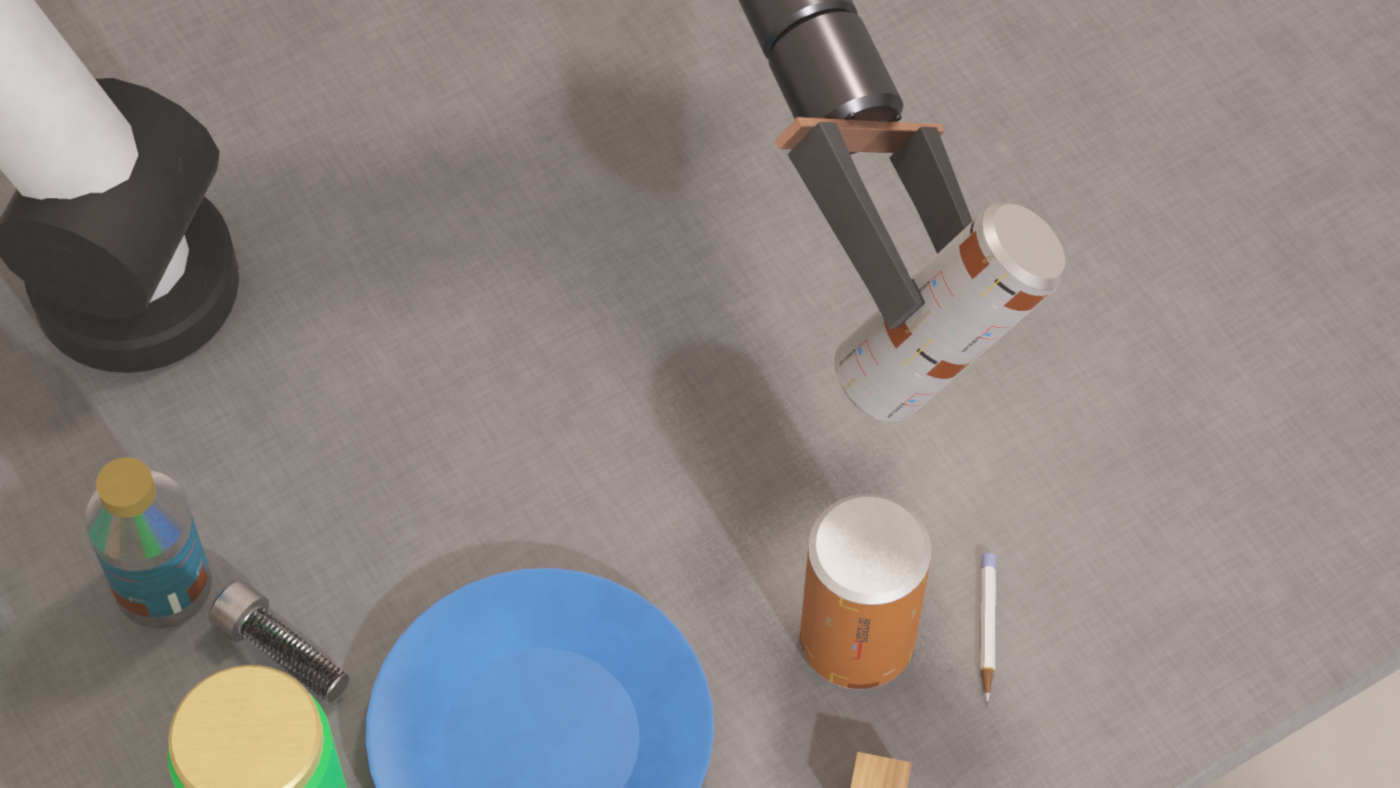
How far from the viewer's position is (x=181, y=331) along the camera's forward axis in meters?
1.616

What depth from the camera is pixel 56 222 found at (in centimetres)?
151.8

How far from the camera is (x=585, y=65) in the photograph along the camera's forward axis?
1.754m

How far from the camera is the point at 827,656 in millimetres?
1510

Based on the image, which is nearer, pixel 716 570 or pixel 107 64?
pixel 716 570

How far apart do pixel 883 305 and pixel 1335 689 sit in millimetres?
380

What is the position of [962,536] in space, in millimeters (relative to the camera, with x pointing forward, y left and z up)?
(1587, -154, -84)

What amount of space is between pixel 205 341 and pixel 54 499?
0.434ft

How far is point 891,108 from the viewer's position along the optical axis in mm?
1425

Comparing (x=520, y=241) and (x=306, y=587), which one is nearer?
(x=306, y=587)

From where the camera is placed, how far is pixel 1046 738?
5.003 ft

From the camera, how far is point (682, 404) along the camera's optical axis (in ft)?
5.347

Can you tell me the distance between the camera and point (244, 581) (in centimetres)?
154.4

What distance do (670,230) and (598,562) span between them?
234 mm

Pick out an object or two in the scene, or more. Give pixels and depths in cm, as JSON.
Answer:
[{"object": "bolt", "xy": [274, 639], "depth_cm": 152.6}, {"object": "can", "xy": [864, 590], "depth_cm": 143.5}]

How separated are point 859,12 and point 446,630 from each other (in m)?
0.517

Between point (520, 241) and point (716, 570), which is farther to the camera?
point (520, 241)

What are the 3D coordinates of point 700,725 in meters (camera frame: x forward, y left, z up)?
(1.506, 0.000, -0.184)
